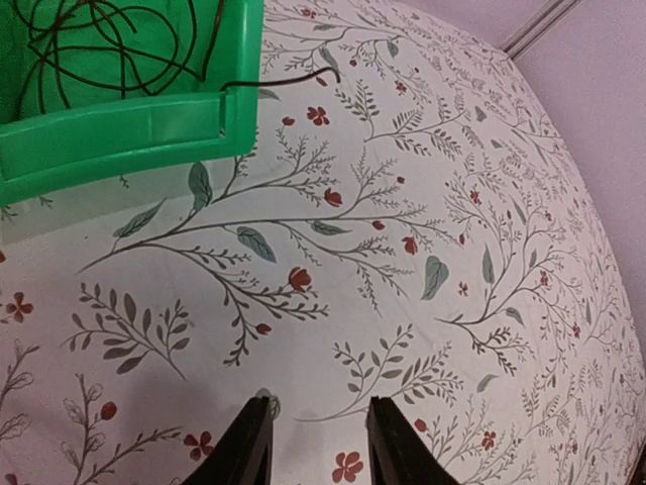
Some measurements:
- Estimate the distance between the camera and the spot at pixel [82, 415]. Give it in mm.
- 99 millimetres
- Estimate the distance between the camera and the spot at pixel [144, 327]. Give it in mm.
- 124 millimetres
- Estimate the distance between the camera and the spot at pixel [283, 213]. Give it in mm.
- 173 millimetres
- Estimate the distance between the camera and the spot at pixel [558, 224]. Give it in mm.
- 327 millimetres
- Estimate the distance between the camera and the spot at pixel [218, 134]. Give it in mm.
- 134 millimetres
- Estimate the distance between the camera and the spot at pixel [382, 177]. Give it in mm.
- 217 millimetres
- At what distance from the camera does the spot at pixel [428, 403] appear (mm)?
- 167 millimetres
